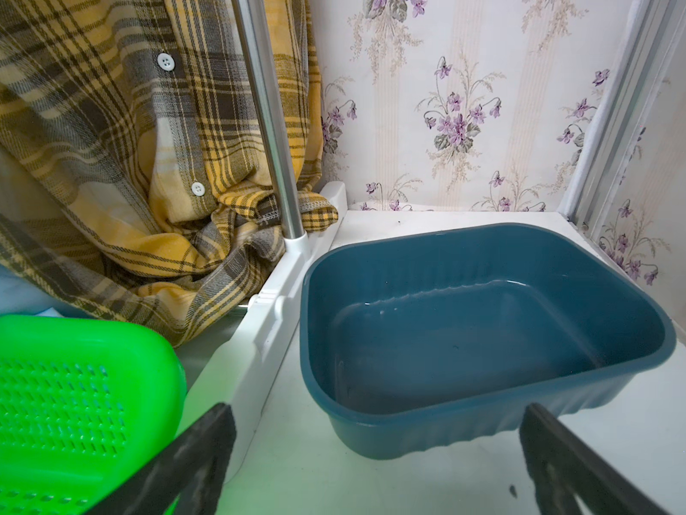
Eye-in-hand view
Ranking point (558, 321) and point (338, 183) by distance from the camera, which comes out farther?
point (338, 183)
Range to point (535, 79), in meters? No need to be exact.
0.39
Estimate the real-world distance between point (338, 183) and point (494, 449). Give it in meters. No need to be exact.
0.38
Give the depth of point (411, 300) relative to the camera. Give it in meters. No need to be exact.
0.30
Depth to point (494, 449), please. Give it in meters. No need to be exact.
0.18
